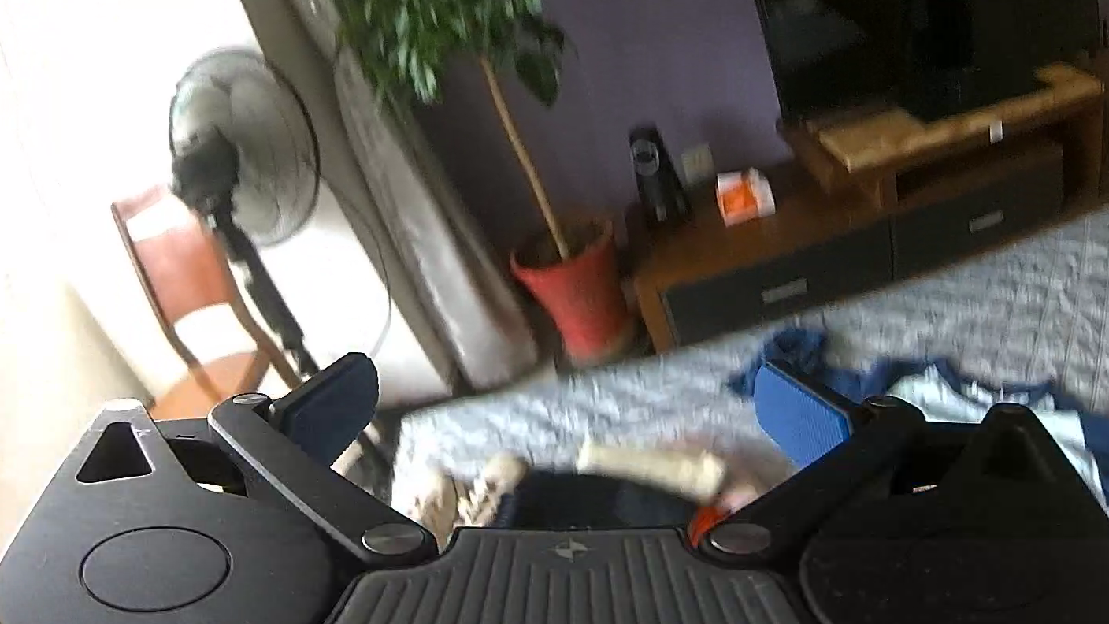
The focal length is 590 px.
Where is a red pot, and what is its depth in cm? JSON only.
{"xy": [582, 296], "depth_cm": 130.4}
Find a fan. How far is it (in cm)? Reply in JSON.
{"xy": [241, 132], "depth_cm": 99.7}
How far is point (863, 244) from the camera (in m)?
1.209
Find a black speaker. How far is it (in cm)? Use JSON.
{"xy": [665, 203], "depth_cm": 141.6}
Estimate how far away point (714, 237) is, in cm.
134.1
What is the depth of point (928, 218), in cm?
116.5
